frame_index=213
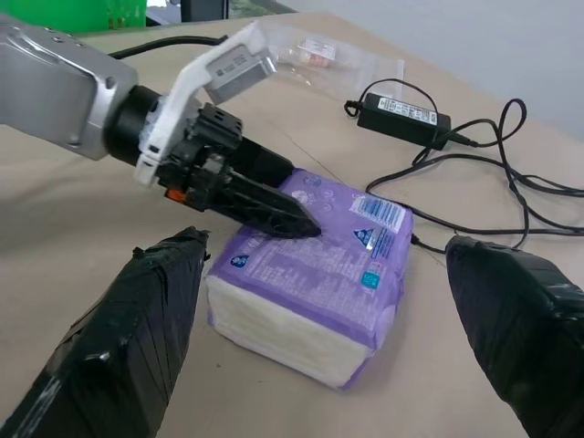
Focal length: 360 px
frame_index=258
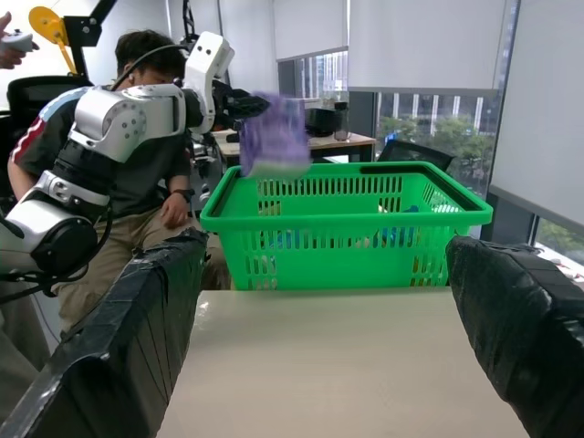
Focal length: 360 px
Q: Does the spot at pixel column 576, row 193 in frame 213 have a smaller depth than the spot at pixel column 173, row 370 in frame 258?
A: nope
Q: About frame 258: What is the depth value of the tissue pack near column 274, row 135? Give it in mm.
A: 558 millimeters
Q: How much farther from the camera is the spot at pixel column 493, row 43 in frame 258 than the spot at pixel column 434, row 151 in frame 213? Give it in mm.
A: 549 millimeters
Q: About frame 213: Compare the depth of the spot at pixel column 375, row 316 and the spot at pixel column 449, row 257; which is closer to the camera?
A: the spot at pixel column 449, row 257
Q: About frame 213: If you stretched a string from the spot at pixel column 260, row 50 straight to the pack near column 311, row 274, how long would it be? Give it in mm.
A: 120 millimeters
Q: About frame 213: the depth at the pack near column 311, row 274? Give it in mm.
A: 193 millimeters
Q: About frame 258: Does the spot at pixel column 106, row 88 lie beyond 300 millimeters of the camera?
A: yep
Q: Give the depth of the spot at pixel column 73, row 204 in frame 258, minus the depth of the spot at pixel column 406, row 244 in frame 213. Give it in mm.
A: 132 millimeters
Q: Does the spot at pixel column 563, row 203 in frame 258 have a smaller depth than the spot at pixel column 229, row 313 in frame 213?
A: nope
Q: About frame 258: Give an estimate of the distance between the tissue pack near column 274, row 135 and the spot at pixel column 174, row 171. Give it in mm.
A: 727 millimeters
